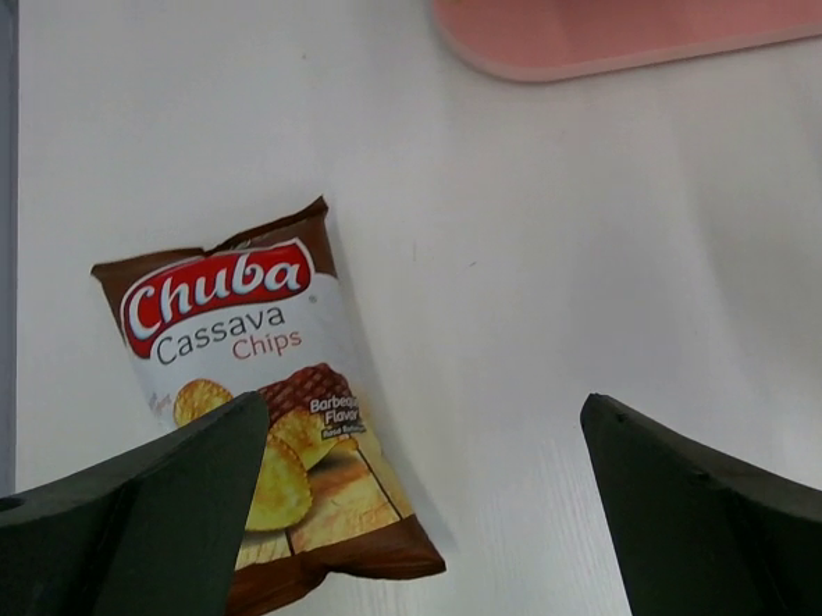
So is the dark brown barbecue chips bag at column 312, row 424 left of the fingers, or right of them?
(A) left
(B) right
A

